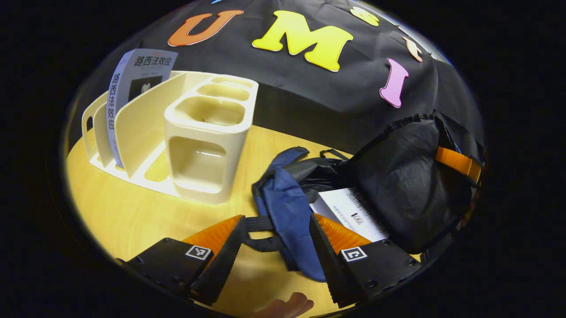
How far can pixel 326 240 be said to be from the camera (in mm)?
89

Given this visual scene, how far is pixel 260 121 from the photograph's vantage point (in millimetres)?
493

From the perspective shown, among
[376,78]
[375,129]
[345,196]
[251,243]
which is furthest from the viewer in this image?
[375,129]

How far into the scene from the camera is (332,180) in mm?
311

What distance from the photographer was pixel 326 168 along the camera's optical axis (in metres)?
0.30

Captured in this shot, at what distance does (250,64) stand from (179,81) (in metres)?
0.27

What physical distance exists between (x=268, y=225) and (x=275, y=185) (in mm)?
79

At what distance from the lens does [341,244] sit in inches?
3.15

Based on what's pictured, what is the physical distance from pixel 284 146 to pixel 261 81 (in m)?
0.27

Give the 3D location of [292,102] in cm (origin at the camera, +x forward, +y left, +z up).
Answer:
(45.0, -3.5, 23.2)

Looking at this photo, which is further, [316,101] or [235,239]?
[316,101]

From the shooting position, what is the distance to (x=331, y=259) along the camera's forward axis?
65mm

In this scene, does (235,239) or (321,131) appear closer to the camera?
(235,239)

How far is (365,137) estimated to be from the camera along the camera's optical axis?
54.0cm

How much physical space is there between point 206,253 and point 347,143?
2.080ft

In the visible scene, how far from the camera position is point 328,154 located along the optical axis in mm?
501

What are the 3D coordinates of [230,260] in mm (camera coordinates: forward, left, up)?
(74, 39, -86)

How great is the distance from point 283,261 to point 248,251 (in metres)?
0.06

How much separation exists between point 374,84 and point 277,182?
56.0cm

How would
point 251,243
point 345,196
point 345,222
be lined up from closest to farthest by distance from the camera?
point 251,243 < point 345,222 < point 345,196

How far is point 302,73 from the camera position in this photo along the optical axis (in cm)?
39.4

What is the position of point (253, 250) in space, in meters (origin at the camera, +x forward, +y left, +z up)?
(0.156, 0.040, -0.143)

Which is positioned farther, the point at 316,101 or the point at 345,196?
the point at 316,101
